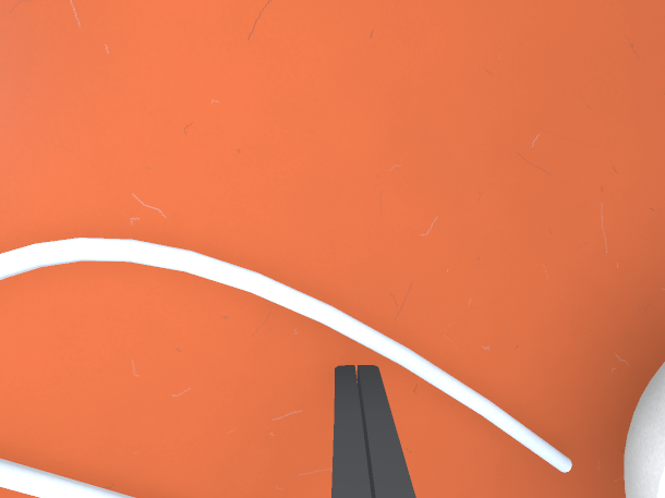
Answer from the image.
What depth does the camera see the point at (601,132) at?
5.4 in
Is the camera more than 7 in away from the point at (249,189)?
no
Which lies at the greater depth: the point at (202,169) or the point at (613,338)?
the point at (613,338)
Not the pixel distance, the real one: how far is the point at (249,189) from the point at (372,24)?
2.0 in
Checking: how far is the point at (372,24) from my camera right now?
4.4 in
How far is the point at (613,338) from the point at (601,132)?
2.6 in
